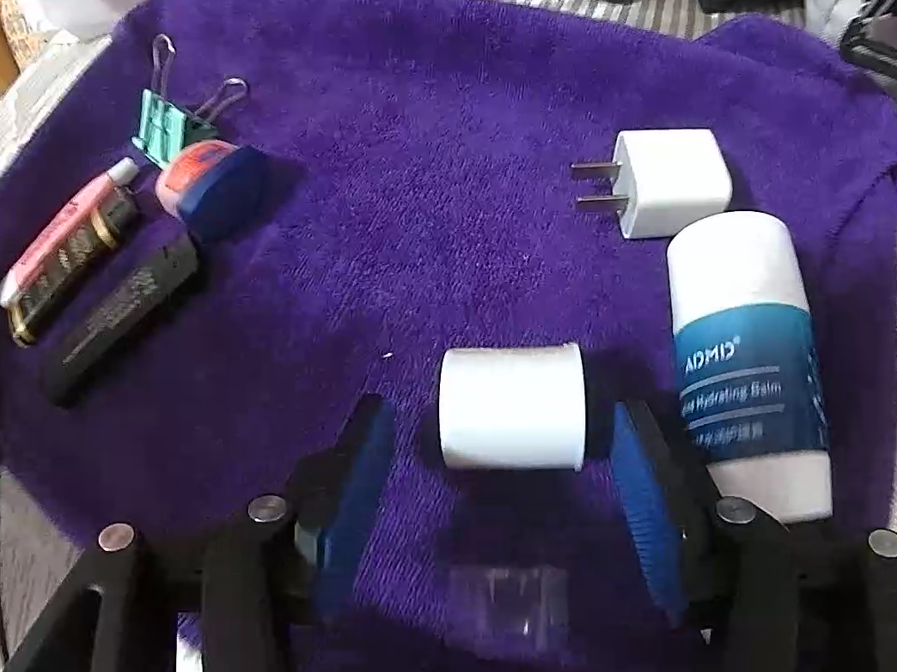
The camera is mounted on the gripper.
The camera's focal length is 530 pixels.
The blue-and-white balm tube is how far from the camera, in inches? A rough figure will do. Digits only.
4
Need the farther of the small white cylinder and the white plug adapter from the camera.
white plug adapter
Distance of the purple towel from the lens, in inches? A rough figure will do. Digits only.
7
